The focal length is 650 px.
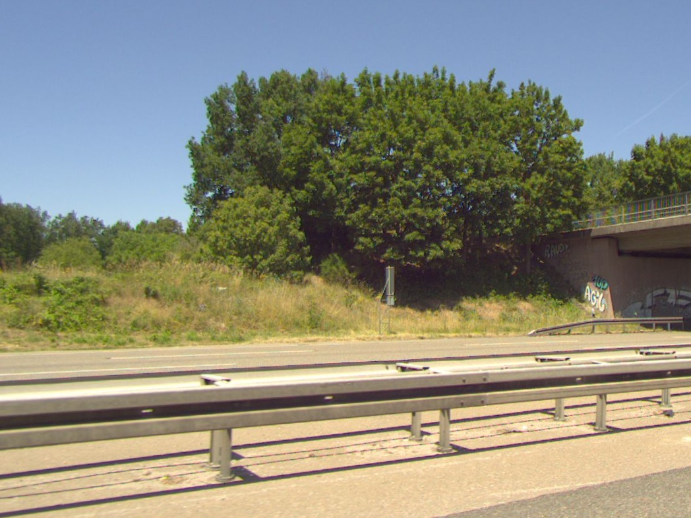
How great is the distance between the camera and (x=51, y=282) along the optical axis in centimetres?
2647

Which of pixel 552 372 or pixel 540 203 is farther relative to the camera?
pixel 540 203

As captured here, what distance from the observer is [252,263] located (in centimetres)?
3792

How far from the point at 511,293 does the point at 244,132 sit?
20879 mm

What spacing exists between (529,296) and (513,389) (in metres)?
36.9

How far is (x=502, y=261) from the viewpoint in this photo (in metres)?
44.8

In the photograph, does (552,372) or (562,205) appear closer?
(552,372)

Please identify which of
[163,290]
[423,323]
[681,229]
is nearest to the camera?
[163,290]

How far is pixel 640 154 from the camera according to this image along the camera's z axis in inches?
2123

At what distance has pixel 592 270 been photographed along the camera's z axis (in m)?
42.9

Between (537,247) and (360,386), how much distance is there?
4601 cm

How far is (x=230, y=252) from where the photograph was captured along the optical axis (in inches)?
1453

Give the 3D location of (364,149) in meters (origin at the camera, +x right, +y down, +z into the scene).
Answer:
(1.21, -6.36, 39.50)

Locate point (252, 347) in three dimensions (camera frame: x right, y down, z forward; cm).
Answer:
(-263, 247, 1906)

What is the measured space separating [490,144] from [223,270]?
60.8 feet

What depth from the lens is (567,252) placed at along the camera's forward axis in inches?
1787

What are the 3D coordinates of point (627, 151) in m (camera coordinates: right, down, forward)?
(25.49, -9.42, 56.66)

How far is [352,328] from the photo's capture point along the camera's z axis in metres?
28.3

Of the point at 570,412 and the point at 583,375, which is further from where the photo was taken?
the point at 570,412

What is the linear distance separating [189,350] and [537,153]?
29.3 meters

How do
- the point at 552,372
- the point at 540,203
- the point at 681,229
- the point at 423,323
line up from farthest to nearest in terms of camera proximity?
the point at 540,203 > the point at 681,229 > the point at 423,323 > the point at 552,372

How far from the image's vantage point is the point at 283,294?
101ft

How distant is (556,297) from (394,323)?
51.0ft
